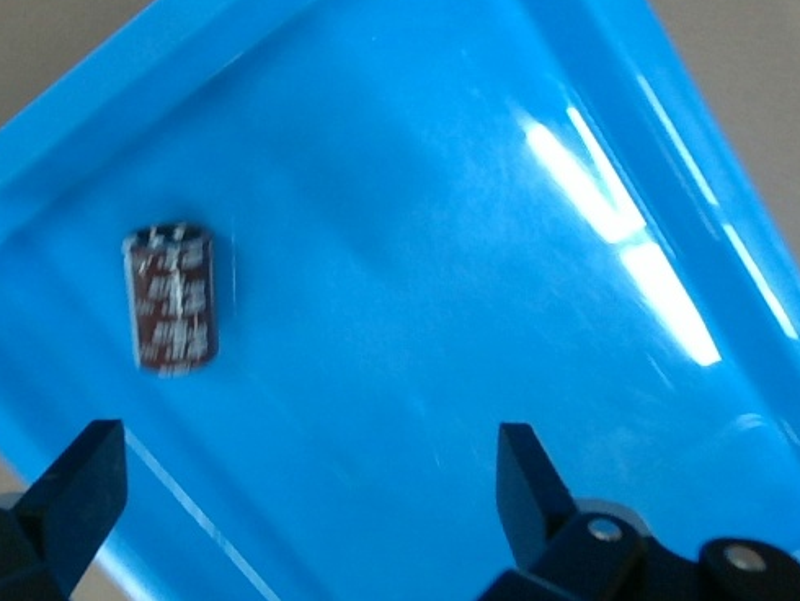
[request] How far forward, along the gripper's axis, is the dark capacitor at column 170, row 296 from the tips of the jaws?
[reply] That'd be 4.5 cm.
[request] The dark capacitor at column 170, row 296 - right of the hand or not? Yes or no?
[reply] No.
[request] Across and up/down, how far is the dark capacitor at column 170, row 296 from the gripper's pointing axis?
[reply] You'd move 4.9 cm left and 3.3 cm up.
